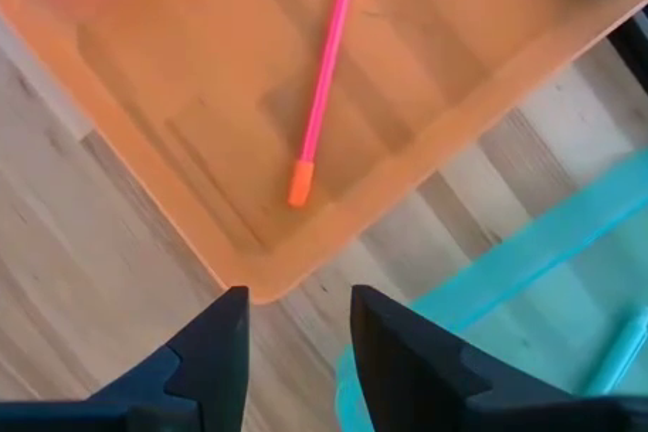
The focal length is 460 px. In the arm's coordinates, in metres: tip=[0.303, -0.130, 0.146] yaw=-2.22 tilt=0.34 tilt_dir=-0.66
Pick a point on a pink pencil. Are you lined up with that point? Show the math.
Pink pencil: at (302, 176)
Where the gripper would land: (280, 252)
Offset right in the picture ≈ 0.012 m
Offset up in the picture ≈ 0.043 m
Picture right, in the arm's axes = (cos(yaw), sin(yaw)) = (cos(-2.22), sin(-2.22)) = (-0.605, -0.797)
Picture up, in the arm's axes = (-sin(yaw), cos(yaw)) = (0.797, -0.605)
Move = offset right × picture right + offset up × picture up = 0.012 × (-0.605, -0.797) + 0.043 × (0.797, -0.605) = (0.027, -0.036) m
Target = tip + move = (0.303, -0.130) + (0.027, -0.036) = (0.330, -0.166) m
Distance to move = √(0.027² + (-0.036)²) = 0.045 m
Lined up (within 0.02 m)? 0.045 ≥ 0.02, so no
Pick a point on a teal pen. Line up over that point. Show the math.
Teal pen: at (630, 339)
Where the gripper would land: (280, 252)
Offset right in the picture ≈ 0.206 m
Offset up in the picture ≈ -0.052 m
Picture right, in the arm's axes = (cos(yaw), sin(yaw)) = (cos(-2.22), sin(-2.22)) = (-0.605, -0.797)
Picture up, in the arm's axes = (-sin(yaw), cos(yaw)) = (0.797, -0.605)
Move = offset right × picture right + offset up × picture up = 0.206 × (-0.605, -0.797) + (-0.052) × (0.797, -0.605) = (-0.166, -0.133) m
Target = tip + move = (0.303, -0.130) + (-0.166, -0.133) = (0.137, -0.263) m
Distance to move = √((-0.166)² + (-0.133)²) = 0.213 m
Lined up before moving (within 0.02 m)? 0.213 ≥ 0.02, so no
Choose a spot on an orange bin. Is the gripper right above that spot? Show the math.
Orange bin: at (179, 50)
Where the gripper would land: (280, 252)
Offset right in the picture ≈ -0.058 m
Offset up in the picture ≈ 0.114 m
Picture right, in the arm's axes = (cos(yaw), sin(yaw)) = (cos(-2.22), sin(-2.22)) = (-0.605, -0.797)
Picture up, in the arm's axes = (-sin(yaw), cos(yaw)) = (0.797, -0.605)
Move = offset right × picture right + offset up × picture up = -0.058 × (-0.605, -0.797) + 0.114 × (0.797, -0.605) = (0.126, -0.023) m
Target = tip + move = (0.303, -0.130) + (0.126, -0.023) = (0.429, -0.153) m
Distance to move = √(0.126² + (-0.023)²) = 0.128 m
Lined up (within 0.02 m)? 0.128 ≥ 0.02, so no
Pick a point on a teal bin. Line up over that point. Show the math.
Teal bin: at (604, 259)
Where the gripper would land: (280, 252)
Offset right in the picture ≈ 0.193 m
Offset up in the picture ≈ -0.005 m
Picture right, in the arm's axes = (cos(yaw), sin(yaw)) = (cos(-2.22), sin(-2.22)) = (-0.605, -0.797)
Picture up, in the arm's axes = (-sin(yaw), cos(yaw)) = (0.797, -0.605)
Move = offset right × picture right + offset up × picture up = 0.193 × (-0.605, -0.797) + (-0.005) × (0.797, -0.605) = (-0.121, -0.151) m
Target = tip + move = (0.303, -0.130) + (-0.121, -0.151) = (0.182, -0.281) m
Distance to move = √((-0.121)² + (-0.151)²) = 0.193 m
Lined up before moving (within 0.02 m)? 0.193 ≥ 0.02, so no
